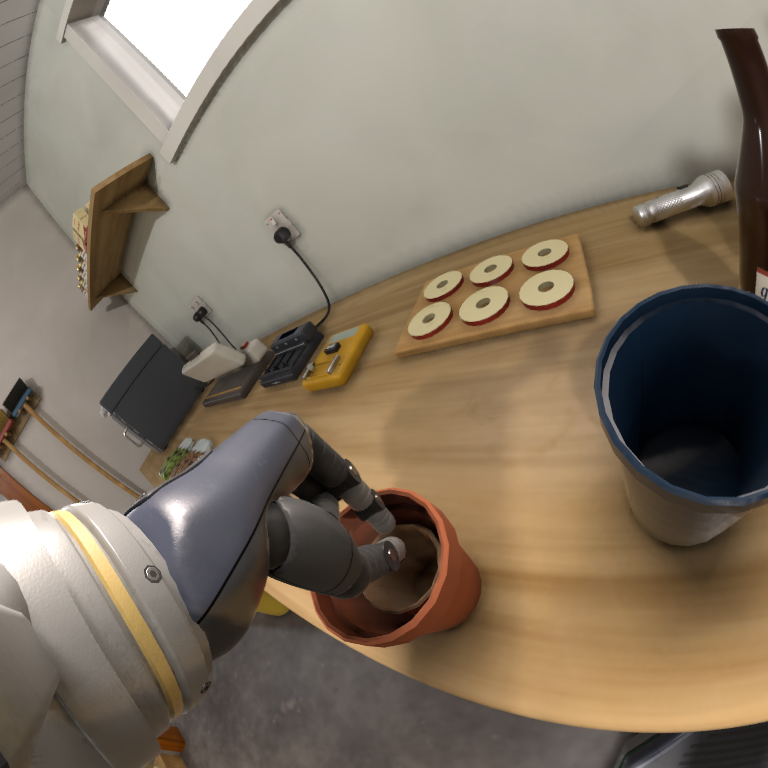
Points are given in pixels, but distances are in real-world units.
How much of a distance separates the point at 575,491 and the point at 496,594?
0.089m

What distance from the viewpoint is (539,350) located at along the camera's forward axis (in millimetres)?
298

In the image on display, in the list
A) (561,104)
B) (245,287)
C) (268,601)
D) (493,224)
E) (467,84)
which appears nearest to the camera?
(561,104)

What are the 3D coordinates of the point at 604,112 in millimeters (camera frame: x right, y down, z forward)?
(315, -387, 275)

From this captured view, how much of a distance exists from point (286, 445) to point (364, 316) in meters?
0.529

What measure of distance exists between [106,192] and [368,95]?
67.1 cm

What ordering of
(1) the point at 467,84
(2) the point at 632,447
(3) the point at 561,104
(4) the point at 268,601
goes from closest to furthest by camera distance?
(2) the point at 632,447
(3) the point at 561,104
(1) the point at 467,84
(4) the point at 268,601

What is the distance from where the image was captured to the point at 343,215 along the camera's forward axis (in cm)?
59.9

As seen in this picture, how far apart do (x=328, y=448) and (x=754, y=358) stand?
23.1 cm

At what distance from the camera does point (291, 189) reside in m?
0.579

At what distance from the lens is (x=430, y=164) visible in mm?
459

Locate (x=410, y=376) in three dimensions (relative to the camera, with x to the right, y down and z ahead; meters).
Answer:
(0.033, -0.009, 0.402)

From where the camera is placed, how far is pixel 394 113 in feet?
1.314

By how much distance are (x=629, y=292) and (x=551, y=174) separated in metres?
0.269

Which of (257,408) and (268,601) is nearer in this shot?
(257,408)

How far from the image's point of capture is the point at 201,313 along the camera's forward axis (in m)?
1.031

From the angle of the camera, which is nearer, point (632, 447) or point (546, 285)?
point (632, 447)

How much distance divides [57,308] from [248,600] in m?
1.825

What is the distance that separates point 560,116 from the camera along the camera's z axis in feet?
1.027

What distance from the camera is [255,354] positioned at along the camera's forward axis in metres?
0.781

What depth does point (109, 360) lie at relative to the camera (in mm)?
1192

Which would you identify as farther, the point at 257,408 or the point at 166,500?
the point at 257,408

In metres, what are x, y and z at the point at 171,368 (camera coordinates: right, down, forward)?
(-0.815, -0.059, 1.075)
